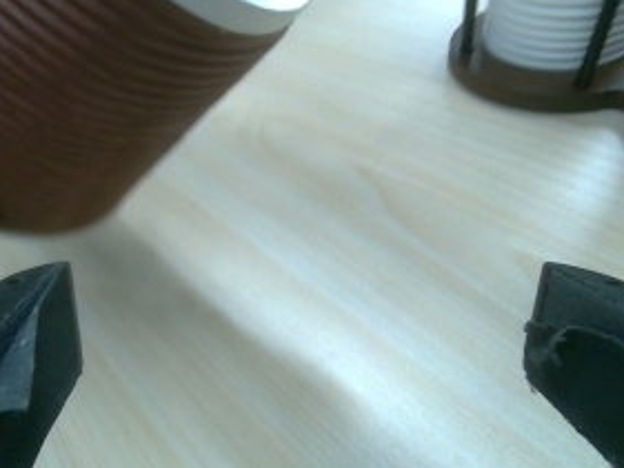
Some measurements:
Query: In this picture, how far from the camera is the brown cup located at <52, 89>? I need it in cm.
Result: approximately 9.7 cm
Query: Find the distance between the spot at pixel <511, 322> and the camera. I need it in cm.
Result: approximately 18.2 cm
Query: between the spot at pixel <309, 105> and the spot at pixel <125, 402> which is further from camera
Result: the spot at pixel <309, 105>
